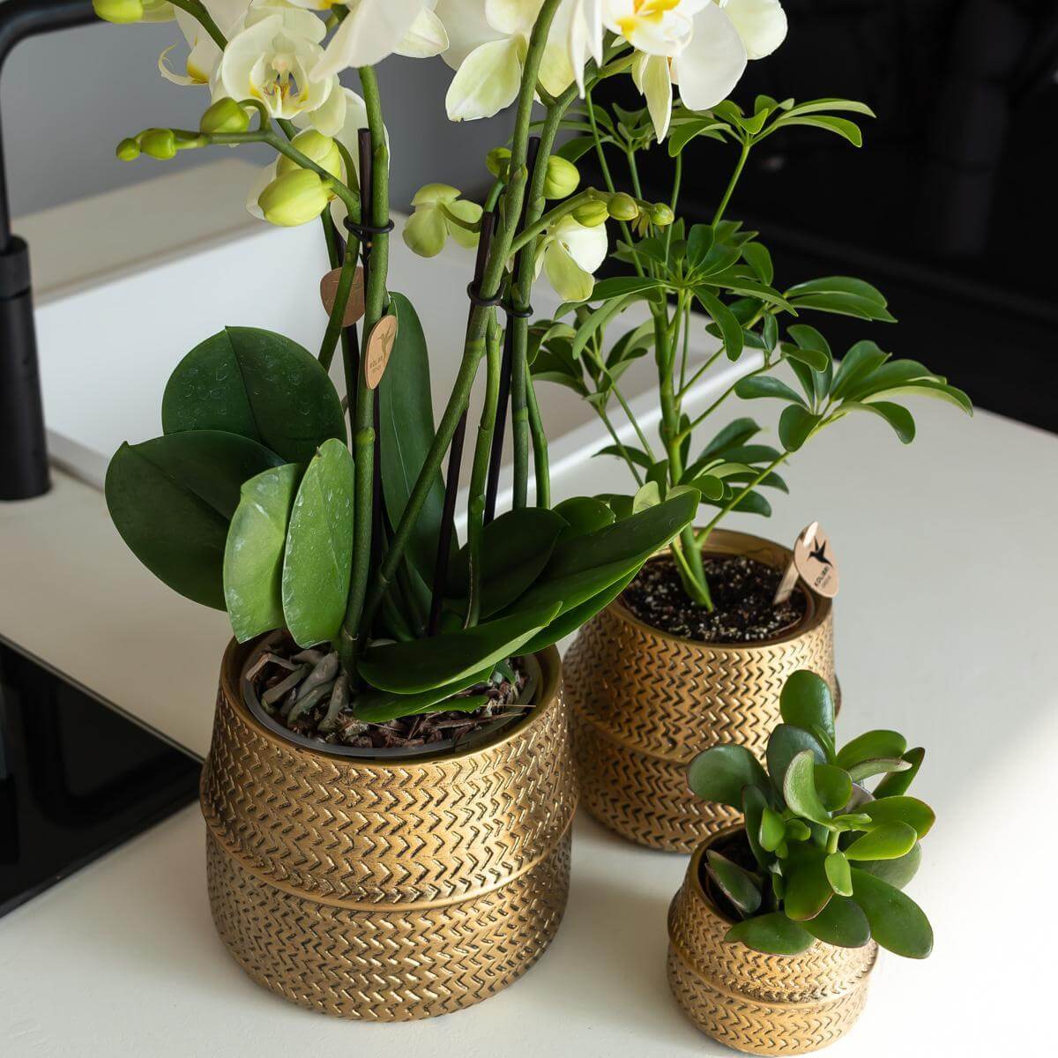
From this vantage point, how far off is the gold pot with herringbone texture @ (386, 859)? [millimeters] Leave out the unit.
847
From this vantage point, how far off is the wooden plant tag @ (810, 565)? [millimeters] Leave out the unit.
972
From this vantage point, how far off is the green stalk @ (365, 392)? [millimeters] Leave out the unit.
825
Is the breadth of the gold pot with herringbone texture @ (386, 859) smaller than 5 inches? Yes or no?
No
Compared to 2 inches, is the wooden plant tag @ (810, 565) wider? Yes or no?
No
